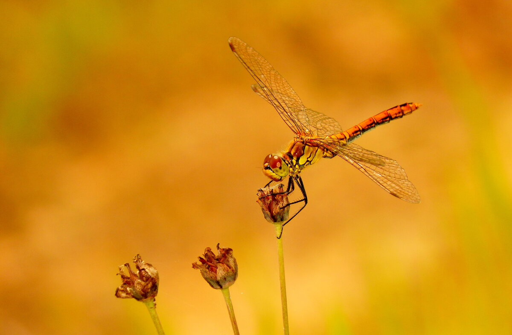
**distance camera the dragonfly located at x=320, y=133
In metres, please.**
0.148 metres

